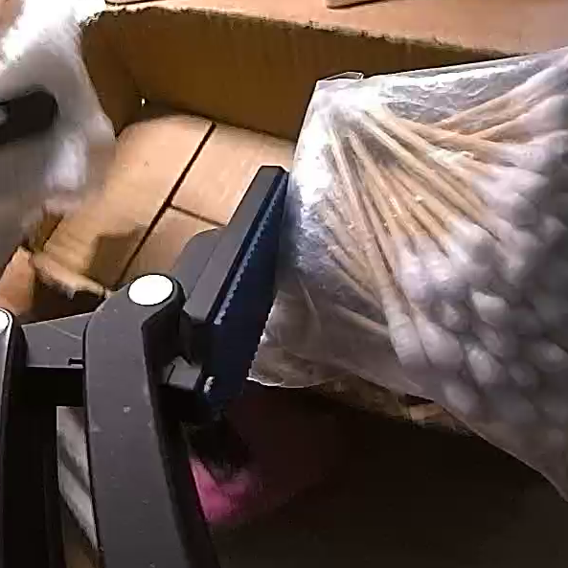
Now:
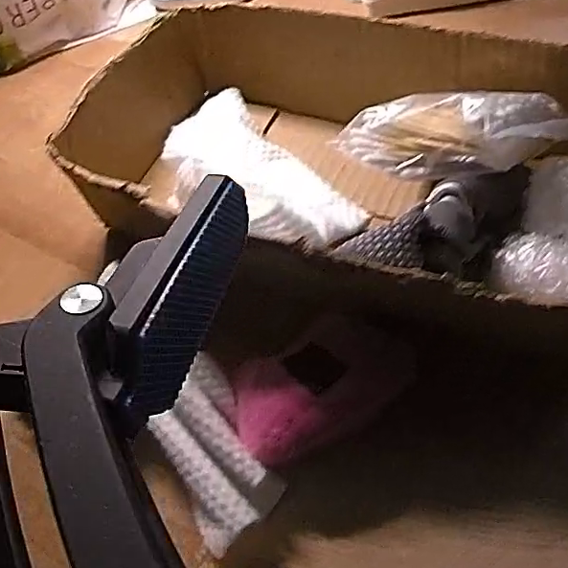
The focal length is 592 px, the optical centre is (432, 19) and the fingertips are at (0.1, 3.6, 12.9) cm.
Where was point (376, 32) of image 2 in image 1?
[307, 38]
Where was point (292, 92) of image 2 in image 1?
[226, 102]
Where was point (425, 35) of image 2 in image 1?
[364, 43]
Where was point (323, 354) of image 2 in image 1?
[230, 434]
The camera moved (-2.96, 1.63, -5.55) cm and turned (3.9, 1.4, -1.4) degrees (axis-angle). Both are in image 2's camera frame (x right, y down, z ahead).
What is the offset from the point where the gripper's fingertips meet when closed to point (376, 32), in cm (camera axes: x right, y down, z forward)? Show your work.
Same point in image 1: (307, 38)
Lens distortion: small
With the camera's turn undone = (307, 38) rotated by (-3.9, -1.4, 1.4) degrees = (290, 75)
Shift in x = 290 - 376 = -86 px
Pixels from centre = 290 - 432 = -142 px
Depth = (focal length * move right - pixels from centre * move ahead) / shift = (592 * (-2.96) - (-142) * (-5.55)) / (-86) = (-1752.32 - 788.1) / (-86) = -2540.42 / (-86) = 29.5 cm
Right of the camera = (x - centre x) * depth / focal length = (376 - 432) * 29.5 / 592 = -2.8 cm
Down from the camera = (y - centre y) * depth / focal length = (32 - 19) * 29.5 / 592 = 0.6 cm
From the fingertips = (right, down, depth) - fingertips = (-2.8, 0.6, 29.5) - (0.1, 3.6, 12.9) = (-2.9, -3.0, 16.6) cm
Would the fingertips close on that exact spot? no
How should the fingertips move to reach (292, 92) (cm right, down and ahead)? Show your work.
Same point in image 1: (226, 102)
Lens distortion: too large to triangulate
Depth ≈ 32.7 cm
Right of the camera ≈ -7.9 cm
Down from the camera ≈ 4.1 cm
From the fingertips = (right, down, depth) - fingertips = (-7.9, 4.1, 32.7) - (0.1, 3.6, 12.9) = (-8.0, 0.5, 19.8) cm
Would the fingertips close on that exact spot? no
